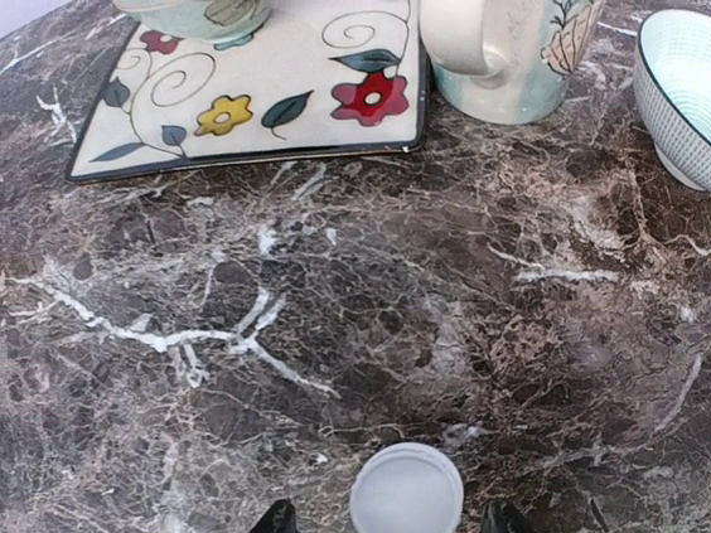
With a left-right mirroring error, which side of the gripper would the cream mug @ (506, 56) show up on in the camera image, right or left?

left

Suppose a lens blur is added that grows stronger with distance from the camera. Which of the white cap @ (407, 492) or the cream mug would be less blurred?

the white cap

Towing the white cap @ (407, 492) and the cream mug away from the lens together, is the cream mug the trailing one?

no

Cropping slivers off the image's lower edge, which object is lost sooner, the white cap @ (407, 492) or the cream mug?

the white cap

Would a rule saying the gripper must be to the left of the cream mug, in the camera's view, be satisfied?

yes

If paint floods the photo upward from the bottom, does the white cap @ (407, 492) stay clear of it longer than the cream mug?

no

